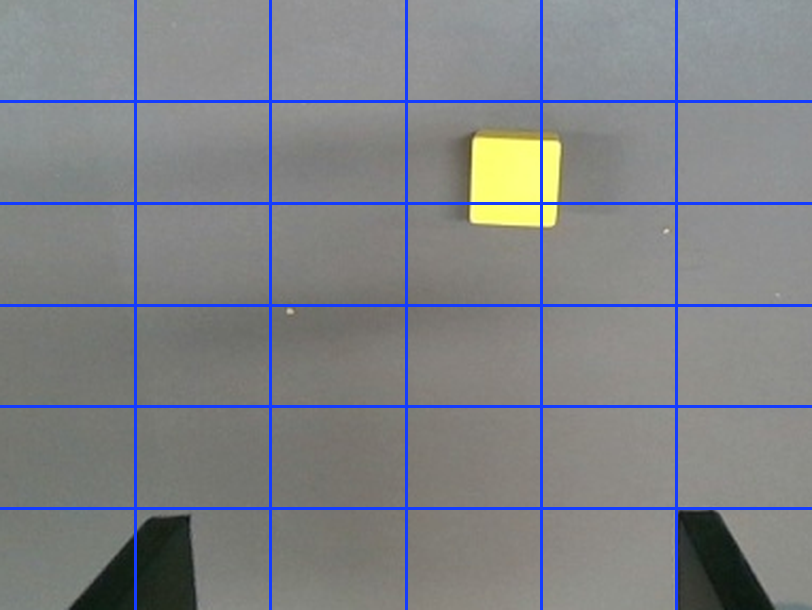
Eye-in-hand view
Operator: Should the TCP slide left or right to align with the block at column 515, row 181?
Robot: That's right.
